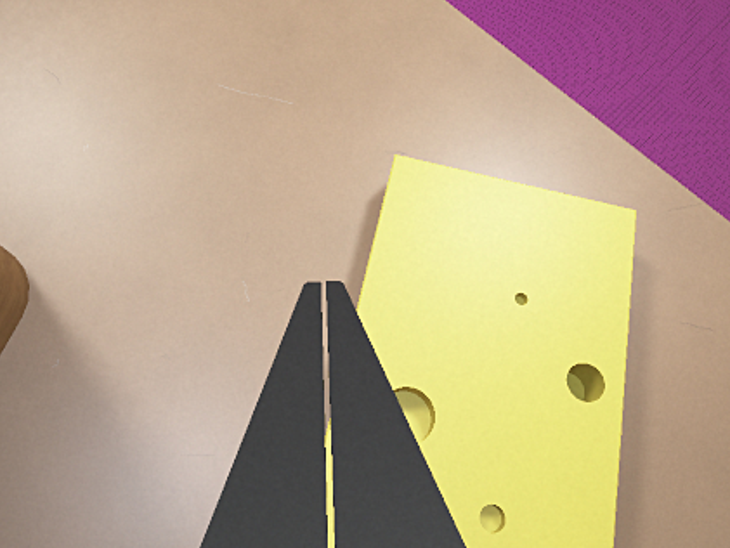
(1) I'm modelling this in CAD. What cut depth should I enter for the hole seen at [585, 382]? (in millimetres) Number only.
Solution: 16
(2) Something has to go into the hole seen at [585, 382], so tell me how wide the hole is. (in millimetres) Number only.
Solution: 11
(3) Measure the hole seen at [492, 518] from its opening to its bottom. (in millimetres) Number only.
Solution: 5
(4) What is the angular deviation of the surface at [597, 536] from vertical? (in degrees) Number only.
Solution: 90
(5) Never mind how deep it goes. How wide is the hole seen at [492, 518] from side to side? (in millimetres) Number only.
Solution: 7
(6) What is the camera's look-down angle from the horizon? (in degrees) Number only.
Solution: 71
